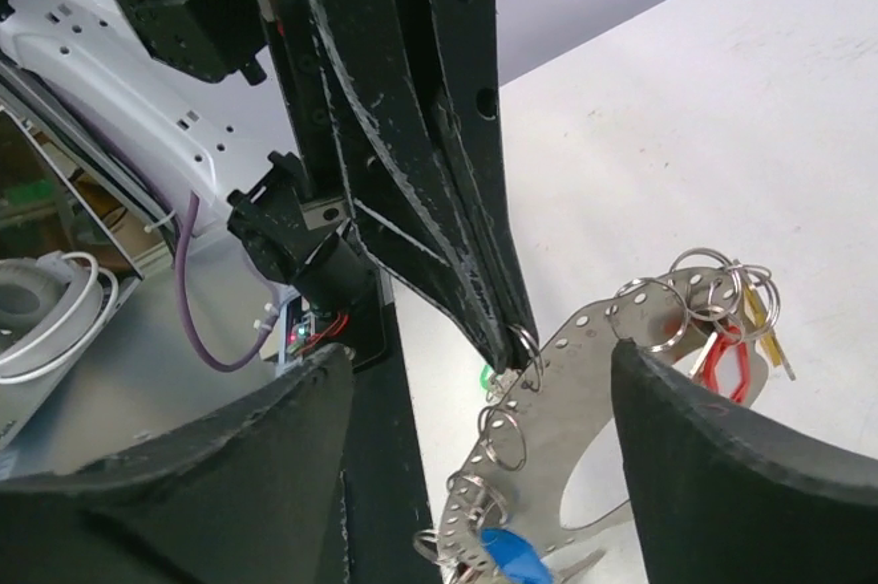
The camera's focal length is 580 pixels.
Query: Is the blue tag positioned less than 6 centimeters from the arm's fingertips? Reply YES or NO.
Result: NO
